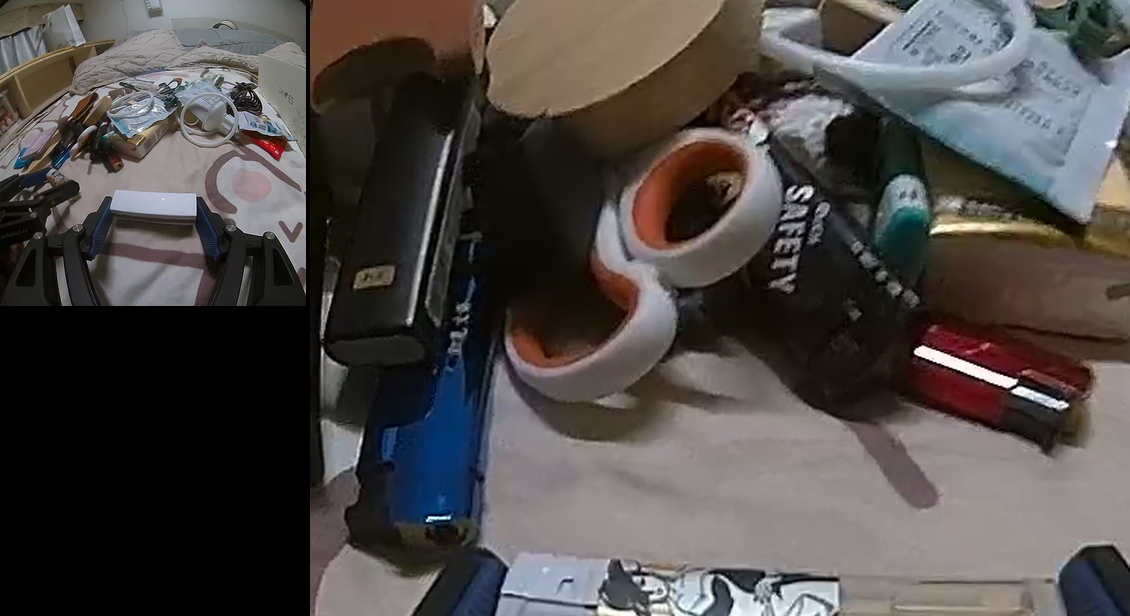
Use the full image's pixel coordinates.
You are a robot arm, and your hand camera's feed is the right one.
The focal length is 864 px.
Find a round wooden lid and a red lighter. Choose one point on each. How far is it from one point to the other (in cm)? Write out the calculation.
Round wooden lid: at (620, 46), depth ~ 17.0 cm
Red lighter: at (999, 376), depth ~ 15.2 cm
Offset in the image plane ~ 9.9 cm
Depth offset = 17.0 - 15.2 = 1.8 cm
Distance = sqrt(offset in the image plane**2 + depth offset**2) = sqrt(9.9**2 + 1.8**2) = 10.1 cm
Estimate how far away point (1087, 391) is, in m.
0.153
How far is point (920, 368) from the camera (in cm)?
15.4
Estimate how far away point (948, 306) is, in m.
0.166
